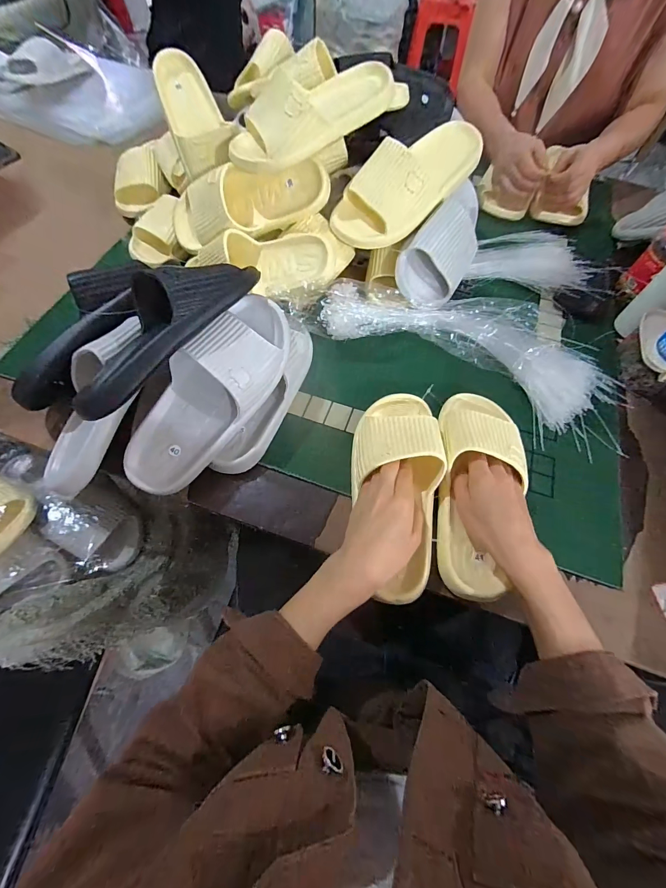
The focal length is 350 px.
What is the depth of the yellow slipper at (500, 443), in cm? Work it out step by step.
Opposite edges: (485, 397), (481, 602)
Real size across the line of sight ≈ 24.3 cm
Size in the image = √((485 - 481)² + (602 - 397)²) = 205 px
Depth = focal length · real size / size in the image = 350 · 24.3 / 205 = 41.5 cm
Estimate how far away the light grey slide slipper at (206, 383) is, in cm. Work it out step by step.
Opposite edges: (281, 310), (128, 480)
Real size across the line of sight ≈ 26.4 cm
Size in the image = √((281 - 128)² + (480 - 310)²) = 229 px
Depth = focal length · real size / size in the image = 350 · 26.4 / 229 = 40.3 cm
